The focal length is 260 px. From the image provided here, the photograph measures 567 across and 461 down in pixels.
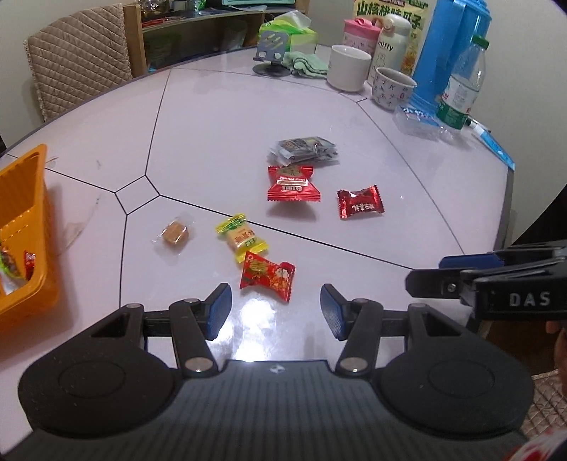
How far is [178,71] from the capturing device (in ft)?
1.66

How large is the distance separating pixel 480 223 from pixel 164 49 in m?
1.49

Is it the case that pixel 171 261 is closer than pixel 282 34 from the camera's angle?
Yes

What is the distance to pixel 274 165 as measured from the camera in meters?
0.33

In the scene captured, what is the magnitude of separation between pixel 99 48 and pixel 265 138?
3.190 feet

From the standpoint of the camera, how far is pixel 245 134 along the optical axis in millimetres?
362

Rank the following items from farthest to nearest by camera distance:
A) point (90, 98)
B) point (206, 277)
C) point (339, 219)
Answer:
point (90, 98) → point (339, 219) → point (206, 277)

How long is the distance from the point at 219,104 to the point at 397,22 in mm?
415

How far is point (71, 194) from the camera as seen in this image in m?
0.27

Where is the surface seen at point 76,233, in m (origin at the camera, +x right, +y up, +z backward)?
(-0.229, -0.010, -0.238)

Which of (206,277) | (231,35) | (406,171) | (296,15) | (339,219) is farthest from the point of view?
(231,35)

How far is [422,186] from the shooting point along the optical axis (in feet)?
1.10

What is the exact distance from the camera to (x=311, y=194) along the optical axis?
0.859ft

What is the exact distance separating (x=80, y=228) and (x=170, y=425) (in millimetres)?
289

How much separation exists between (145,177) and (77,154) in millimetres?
157

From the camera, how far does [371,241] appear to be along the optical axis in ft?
0.89

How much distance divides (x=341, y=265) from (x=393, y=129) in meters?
0.31

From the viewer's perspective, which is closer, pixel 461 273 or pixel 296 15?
pixel 461 273

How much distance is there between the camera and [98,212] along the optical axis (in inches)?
10.14

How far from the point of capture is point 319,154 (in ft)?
1.04

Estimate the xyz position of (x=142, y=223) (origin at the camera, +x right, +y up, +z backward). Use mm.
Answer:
(-142, 1, -256)

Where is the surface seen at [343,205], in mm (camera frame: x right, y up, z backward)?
(74, 21, -287)

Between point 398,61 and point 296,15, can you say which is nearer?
point 398,61
